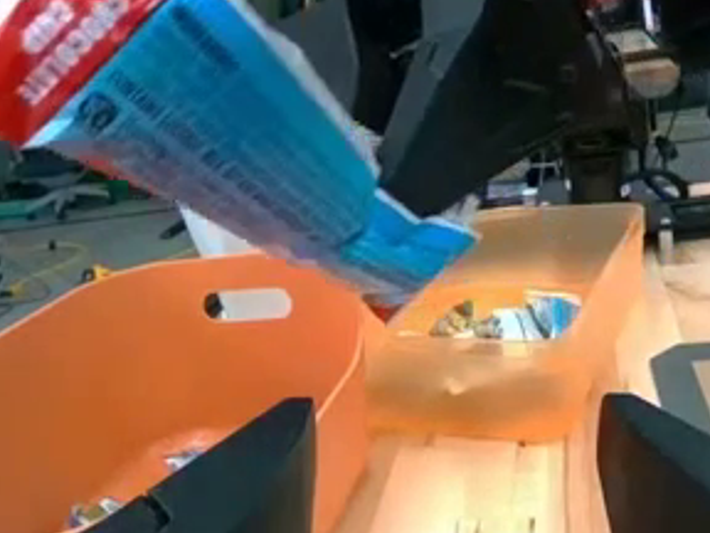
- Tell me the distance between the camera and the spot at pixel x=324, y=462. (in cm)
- About 36.6 centimetres
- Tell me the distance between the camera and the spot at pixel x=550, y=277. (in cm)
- About 67.3 centimetres
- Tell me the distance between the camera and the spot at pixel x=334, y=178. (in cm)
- About 13.3 centimetres
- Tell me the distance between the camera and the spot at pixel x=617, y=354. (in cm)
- About 52.0 centimetres
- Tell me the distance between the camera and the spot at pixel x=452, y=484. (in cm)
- About 41.5 centimetres
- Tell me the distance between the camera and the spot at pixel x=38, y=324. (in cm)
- About 46.0 centimetres
